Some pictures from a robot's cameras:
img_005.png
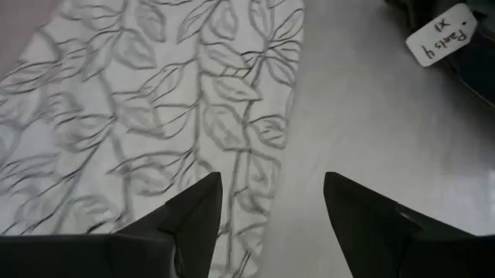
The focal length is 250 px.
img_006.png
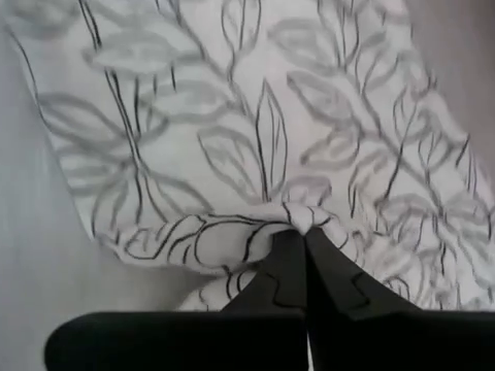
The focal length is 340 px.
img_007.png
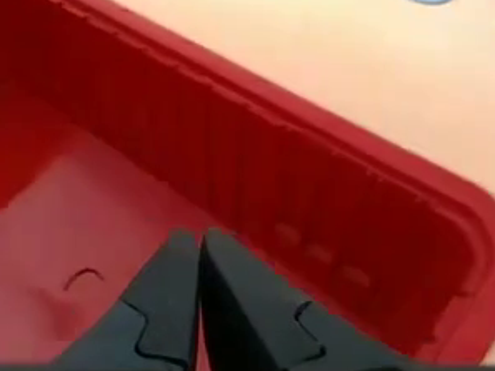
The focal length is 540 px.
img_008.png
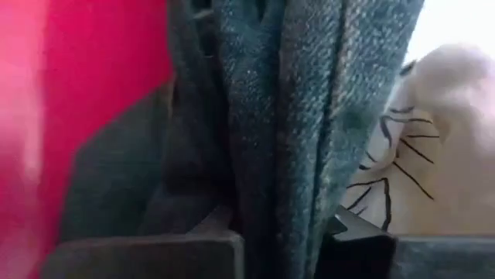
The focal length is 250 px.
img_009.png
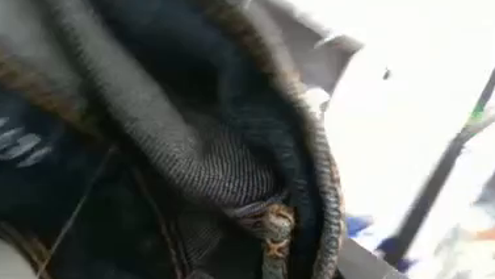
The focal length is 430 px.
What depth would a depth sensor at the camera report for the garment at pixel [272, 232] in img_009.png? 8.3 cm
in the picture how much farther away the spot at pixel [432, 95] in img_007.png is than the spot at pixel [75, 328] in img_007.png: 17.0 cm
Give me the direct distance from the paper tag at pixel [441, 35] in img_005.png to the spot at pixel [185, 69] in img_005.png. 24.3 cm
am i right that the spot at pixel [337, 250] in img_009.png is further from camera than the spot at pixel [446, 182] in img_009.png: no
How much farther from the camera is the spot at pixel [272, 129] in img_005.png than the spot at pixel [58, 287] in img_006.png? 6.6 cm
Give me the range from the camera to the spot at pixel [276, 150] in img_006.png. 19.1 cm
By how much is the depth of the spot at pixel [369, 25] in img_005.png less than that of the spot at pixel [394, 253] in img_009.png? 40.7 cm
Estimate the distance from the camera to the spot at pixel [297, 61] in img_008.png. 6.0 cm
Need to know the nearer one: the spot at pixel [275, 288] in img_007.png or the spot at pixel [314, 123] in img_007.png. the spot at pixel [275, 288] in img_007.png
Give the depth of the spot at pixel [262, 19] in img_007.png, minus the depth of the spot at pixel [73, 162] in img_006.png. 51.5 cm
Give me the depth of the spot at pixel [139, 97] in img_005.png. 22.2 cm
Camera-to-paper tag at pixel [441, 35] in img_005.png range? 23.4 cm
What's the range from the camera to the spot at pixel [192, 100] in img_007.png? 40.4 cm
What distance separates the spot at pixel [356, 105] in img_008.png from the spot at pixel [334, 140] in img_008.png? 1.0 cm
